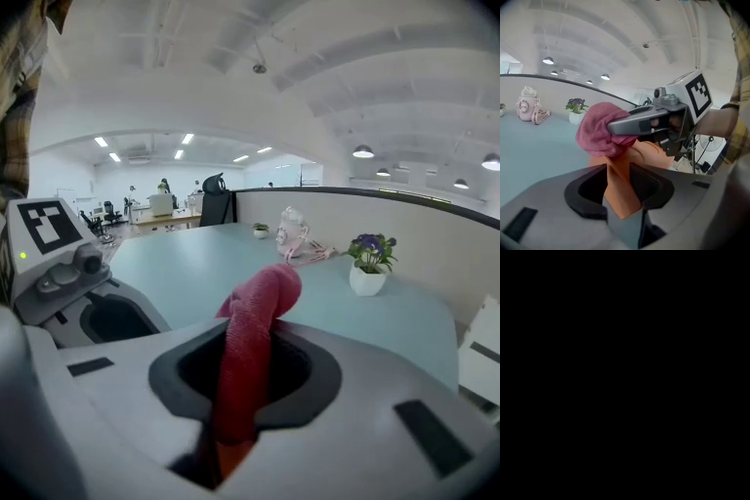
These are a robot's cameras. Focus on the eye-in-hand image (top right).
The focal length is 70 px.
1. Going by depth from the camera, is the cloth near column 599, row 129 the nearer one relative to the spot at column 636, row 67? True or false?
True
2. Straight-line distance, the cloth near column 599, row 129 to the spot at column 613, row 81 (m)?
Around 5.248 meters.
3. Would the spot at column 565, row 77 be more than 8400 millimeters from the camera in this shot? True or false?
False
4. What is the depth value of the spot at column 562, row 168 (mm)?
That's 124 millimeters.
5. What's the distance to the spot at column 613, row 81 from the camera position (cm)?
445.0 centimeters or so.
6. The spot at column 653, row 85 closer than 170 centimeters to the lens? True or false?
False
